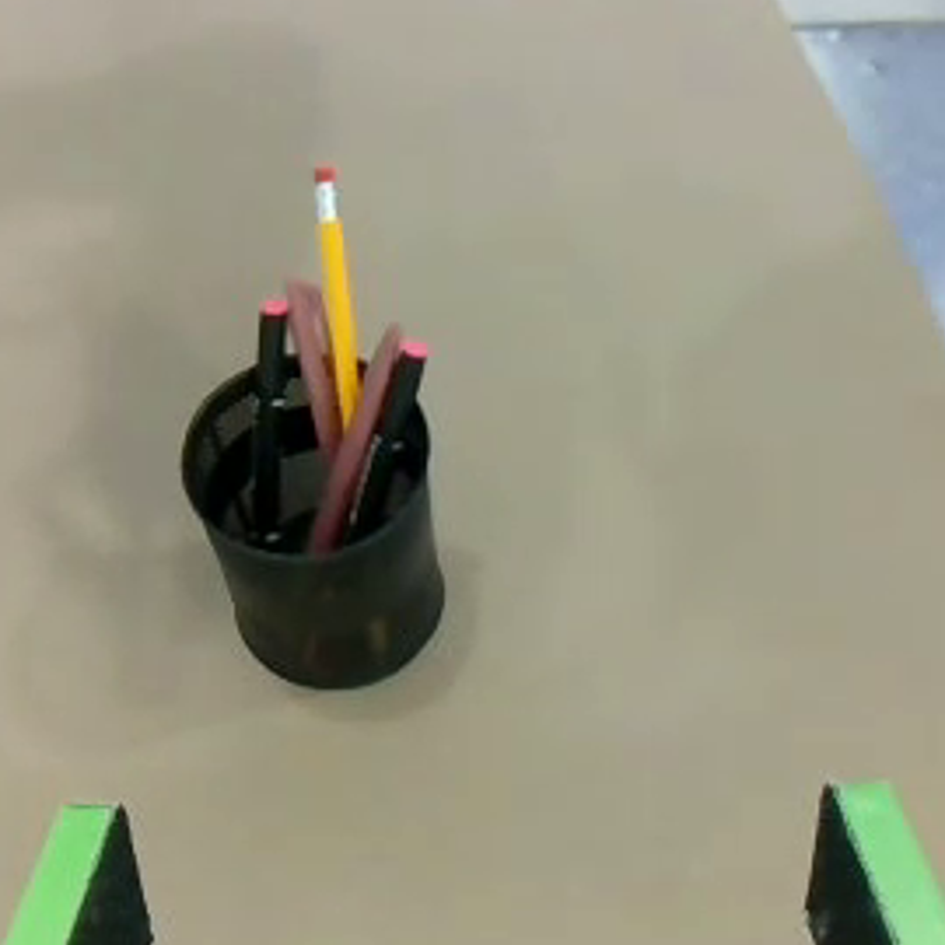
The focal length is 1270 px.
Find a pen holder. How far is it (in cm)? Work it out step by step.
Position in the image: (341, 617)
Edge pixels: (298, 381), (328, 688)
Apparent size = sqrt((328 - 298)^2 + (688 - 381)^2) = 308 px
Actual size ≈ 11.4 cm
Depth = focal length * actual size / apparent size = 1270 * 11.4 / 308 = 47.0 cm
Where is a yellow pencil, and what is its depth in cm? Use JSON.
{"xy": [341, 330], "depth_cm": 41.4}
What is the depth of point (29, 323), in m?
0.58
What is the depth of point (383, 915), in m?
0.42
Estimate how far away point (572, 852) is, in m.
0.43
